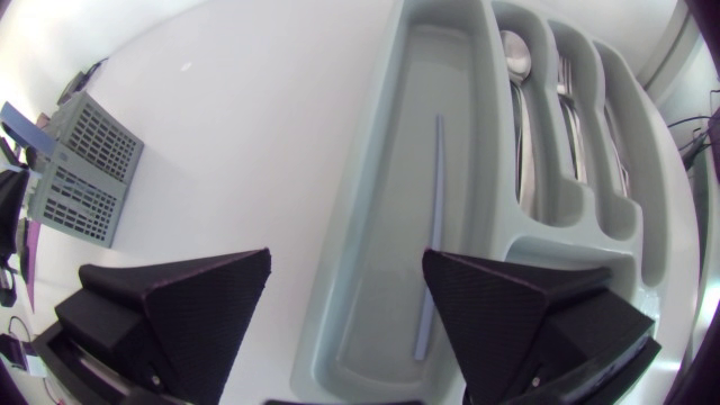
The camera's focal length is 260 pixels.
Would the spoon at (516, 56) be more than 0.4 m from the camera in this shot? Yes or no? No
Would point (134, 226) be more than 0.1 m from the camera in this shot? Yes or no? Yes
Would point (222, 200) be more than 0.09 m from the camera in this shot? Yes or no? Yes
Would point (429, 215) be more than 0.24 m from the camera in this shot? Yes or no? No
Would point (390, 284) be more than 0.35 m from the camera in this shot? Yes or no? No
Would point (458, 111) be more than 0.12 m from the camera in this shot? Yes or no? Yes
